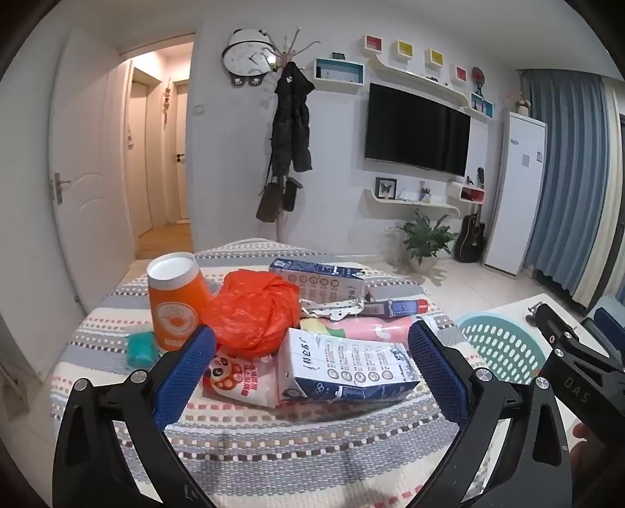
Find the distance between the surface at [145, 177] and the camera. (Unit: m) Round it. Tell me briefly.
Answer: Measured from the camera, the surface at [145, 177] is 2.56 m away.
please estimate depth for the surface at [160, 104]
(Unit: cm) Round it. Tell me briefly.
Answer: The camera sees the surface at [160, 104] at a depth of 225 cm.
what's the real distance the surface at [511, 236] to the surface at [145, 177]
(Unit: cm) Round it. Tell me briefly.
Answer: distance from the surface at [511, 236] to the surface at [145, 177] is roughly 450 cm
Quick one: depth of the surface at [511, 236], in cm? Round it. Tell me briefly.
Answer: Measured from the camera, the surface at [511, 236] is 187 cm away.
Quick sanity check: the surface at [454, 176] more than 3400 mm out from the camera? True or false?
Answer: False
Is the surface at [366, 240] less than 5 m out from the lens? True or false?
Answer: True
